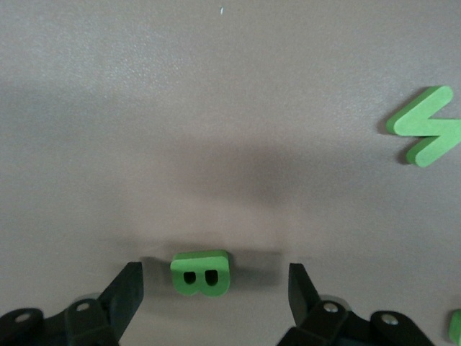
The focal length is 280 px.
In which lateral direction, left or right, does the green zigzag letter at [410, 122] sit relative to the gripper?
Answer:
right
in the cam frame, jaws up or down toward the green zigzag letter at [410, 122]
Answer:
up
